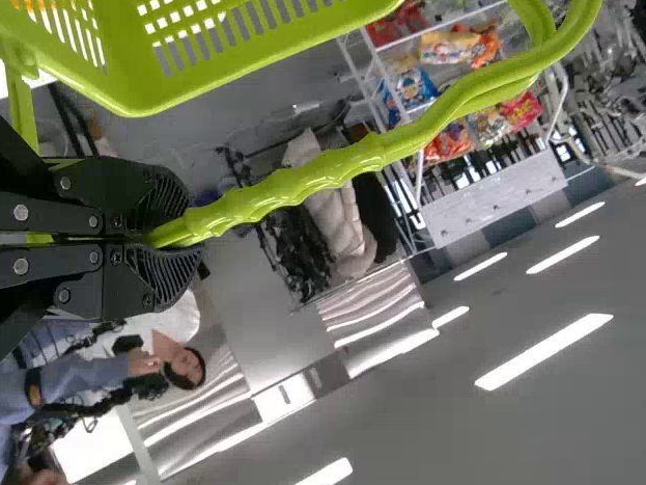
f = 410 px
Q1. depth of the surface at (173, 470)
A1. about 372 centimetres

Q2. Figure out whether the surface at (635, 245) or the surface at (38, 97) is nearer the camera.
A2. the surface at (38, 97)

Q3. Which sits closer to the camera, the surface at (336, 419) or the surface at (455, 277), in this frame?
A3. the surface at (336, 419)

